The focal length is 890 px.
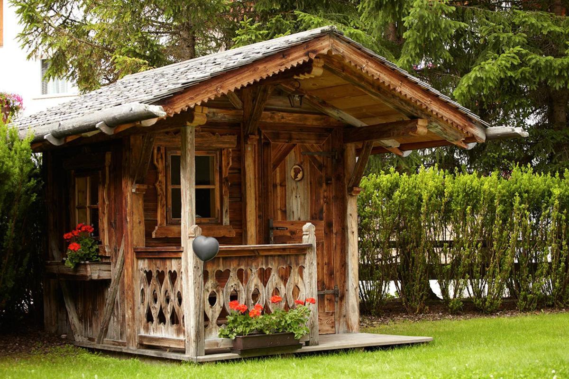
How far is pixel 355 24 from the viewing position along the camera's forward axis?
63.6 feet

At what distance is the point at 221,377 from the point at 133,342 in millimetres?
2411

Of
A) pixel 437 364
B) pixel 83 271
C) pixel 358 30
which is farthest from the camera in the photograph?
pixel 358 30

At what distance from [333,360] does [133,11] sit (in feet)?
41.5

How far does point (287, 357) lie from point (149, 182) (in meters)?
2.82

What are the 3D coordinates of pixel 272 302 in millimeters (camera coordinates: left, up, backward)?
(135, -1306, -10312)

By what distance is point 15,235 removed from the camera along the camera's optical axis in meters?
12.1

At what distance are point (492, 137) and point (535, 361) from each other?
353cm

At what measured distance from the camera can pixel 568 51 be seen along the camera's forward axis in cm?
1722

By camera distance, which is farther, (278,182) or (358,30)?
(358,30)

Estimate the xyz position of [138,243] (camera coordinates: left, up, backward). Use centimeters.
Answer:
(180, -67, -1093)

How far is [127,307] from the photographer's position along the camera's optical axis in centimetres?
1099

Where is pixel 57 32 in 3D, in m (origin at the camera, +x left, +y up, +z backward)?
(5.26, 3.63, -20.62)

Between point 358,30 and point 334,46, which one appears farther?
point 358,30

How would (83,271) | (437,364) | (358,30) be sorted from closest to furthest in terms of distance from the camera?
1. (437,364)
2. (83,271)
3. (358,30)

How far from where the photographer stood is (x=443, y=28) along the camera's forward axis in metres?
17.6

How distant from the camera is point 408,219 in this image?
50.8 ft

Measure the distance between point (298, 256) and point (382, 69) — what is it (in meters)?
2.54

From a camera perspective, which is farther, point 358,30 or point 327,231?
point 358,30

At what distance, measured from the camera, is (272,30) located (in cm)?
1930

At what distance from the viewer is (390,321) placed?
594 inches

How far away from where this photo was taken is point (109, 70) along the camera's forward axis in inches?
854

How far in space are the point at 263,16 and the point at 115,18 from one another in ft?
11.7
